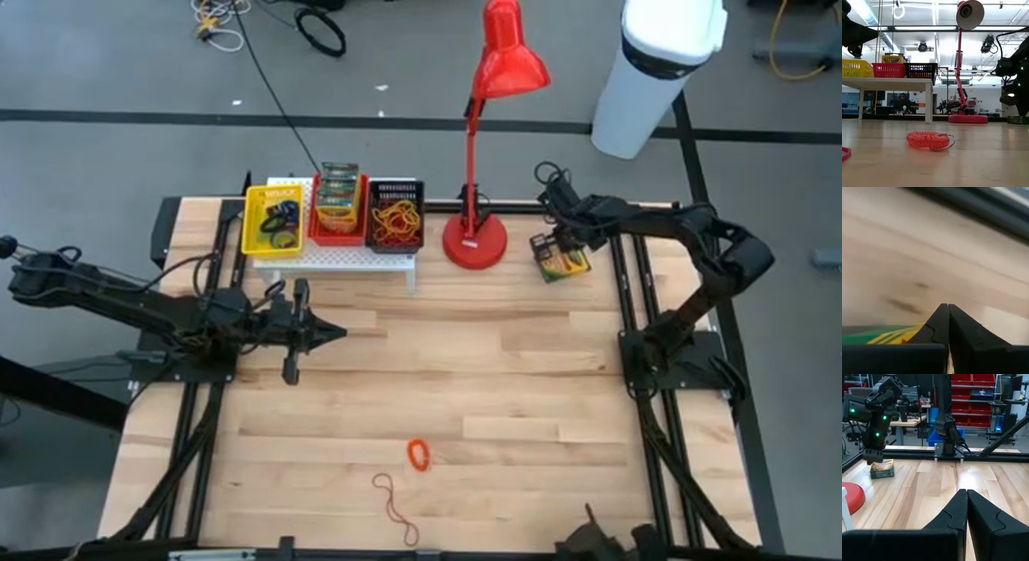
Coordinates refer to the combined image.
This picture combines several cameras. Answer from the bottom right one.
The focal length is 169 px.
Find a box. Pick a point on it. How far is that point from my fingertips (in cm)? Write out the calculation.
Where the fingertips would meet: at (967, 498), depth ≈ 11.0 cm
Box: at (882, 469), depth ≈ 54.9 cm
Ahead = object depth − fingertip depth = 54.9 − 11.0 = 43.9 cm
Right of the fingertips ≈ -23.8 cm
Down from the fingertips ≈ -1.7 cm
Distance = √(ahead² + right² + down²) = √(43.9² + (-23.8)² + (-1.7)²) = 50.0 cm
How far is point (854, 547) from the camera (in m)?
0.035
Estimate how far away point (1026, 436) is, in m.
3.791
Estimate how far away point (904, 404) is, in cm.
205.9
